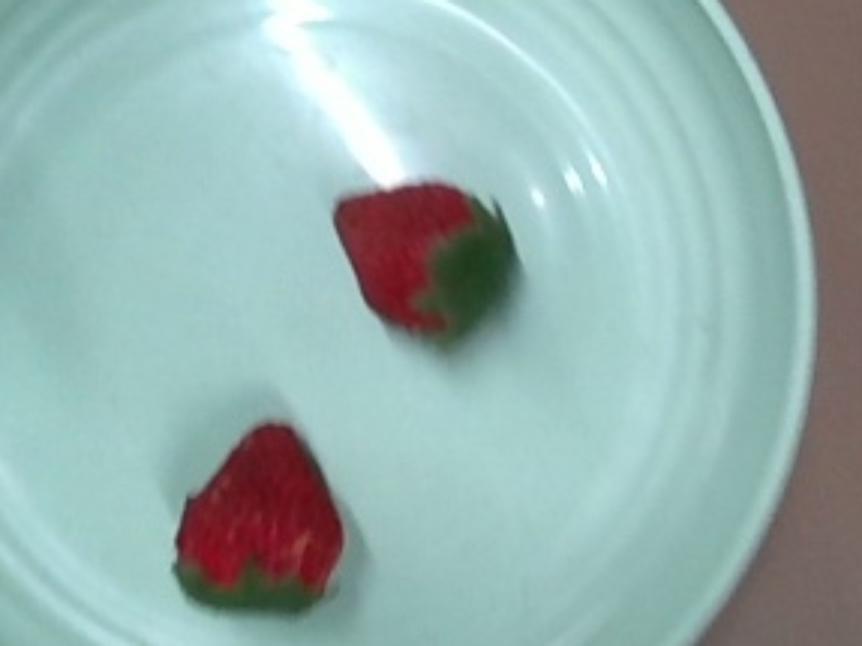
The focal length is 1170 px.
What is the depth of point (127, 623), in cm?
23.1
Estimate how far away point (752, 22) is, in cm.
24.8
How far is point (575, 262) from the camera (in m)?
0.24
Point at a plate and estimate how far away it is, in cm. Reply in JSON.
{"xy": [229, 7], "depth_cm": 23.6}
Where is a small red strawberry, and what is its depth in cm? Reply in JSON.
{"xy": [262, 536], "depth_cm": 21.6}
